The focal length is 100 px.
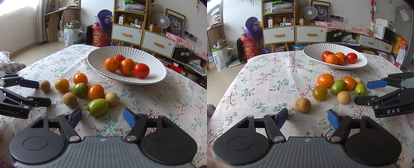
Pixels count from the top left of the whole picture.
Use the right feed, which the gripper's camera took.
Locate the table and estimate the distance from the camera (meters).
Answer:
(265, 80), 0.231 meters

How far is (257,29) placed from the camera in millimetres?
892

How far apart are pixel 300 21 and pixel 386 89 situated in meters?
1.098

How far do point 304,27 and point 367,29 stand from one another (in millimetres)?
1157

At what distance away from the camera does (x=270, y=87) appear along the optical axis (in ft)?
0.687

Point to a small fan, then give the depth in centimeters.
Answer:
[310, 12], 92.7 centimeters

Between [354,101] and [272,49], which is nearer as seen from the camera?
[354,101]

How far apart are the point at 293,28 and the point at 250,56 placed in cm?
66.3

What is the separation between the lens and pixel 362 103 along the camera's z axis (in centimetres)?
15.8

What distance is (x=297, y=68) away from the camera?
26.5cm

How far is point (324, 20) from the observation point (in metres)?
1.123

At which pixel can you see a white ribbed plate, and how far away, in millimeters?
[314,51], 317 millimeters

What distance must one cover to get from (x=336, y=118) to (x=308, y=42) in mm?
1150

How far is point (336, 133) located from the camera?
67 millimetres

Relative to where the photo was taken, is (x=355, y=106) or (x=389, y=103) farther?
(x=355, y=106)

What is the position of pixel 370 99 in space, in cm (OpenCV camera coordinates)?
(10.8, 1.9, 14.0)

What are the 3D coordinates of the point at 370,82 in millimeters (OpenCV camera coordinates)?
(150, -14, 194)

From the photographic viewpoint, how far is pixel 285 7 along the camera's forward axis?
750 mm

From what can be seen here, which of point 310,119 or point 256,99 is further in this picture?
point 256,99

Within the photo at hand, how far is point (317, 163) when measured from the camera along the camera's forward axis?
0.039 metres
